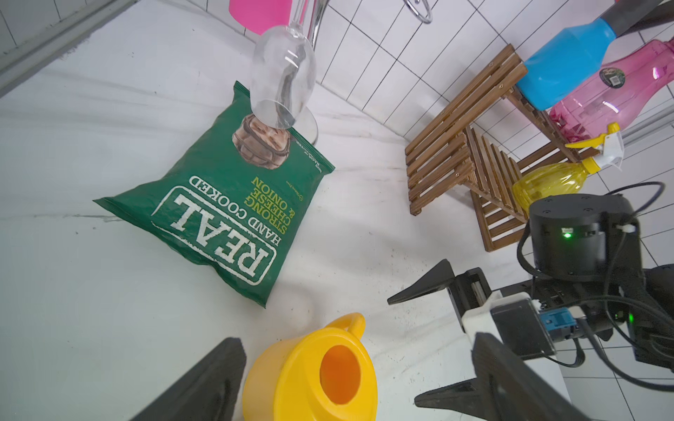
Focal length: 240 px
The left-right offset of the green snack bag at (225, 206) with respect to the end effector is 5.6 inches left.
